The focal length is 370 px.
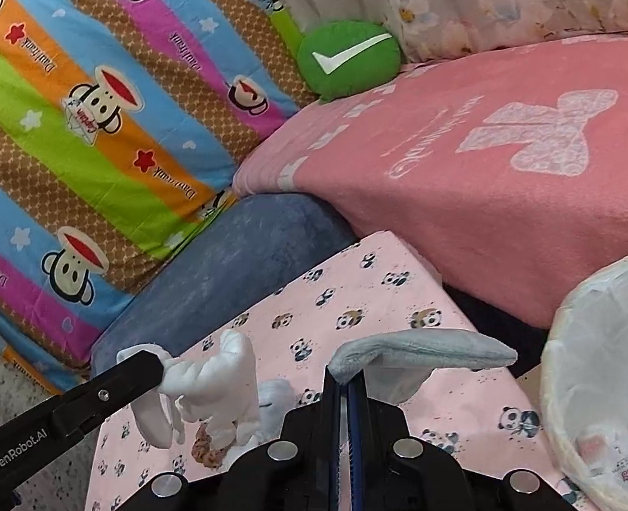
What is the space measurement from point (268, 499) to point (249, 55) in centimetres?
125.6

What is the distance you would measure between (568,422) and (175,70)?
45.49 inches

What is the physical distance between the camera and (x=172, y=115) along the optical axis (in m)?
0.97

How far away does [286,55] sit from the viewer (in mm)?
1165

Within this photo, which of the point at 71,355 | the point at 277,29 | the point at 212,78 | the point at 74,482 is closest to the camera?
the point at 74,482

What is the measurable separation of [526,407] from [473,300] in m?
0.37

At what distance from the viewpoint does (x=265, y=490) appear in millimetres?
64

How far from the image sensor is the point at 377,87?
1.14 meters

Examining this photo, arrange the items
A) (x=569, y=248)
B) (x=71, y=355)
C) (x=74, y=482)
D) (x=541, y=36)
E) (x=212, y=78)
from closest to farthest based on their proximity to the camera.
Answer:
(x=569, y=248)
(x=74, y=482)
(x=541, y=36)
(x=71, y=355)
(x=212, y=78)

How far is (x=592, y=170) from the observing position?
32.6cm

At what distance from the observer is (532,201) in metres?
0.37

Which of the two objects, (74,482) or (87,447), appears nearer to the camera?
(74,482)

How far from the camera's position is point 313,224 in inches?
33.74

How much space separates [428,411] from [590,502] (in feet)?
0.54

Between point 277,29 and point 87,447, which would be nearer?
point 87,447

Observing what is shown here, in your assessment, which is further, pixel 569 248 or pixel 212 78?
pixel 212 78

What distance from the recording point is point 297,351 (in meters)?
0.45

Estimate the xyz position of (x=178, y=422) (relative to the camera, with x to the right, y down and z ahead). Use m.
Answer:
(-0.083, 0.097, 0.195)

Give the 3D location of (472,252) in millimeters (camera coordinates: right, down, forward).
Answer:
(234, -7, 515)

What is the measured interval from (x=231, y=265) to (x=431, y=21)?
919mm

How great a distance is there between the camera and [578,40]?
2.031ft

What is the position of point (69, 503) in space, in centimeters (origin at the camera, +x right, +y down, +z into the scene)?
(-59.9, 55.6, 58.2)

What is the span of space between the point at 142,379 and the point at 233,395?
54mm
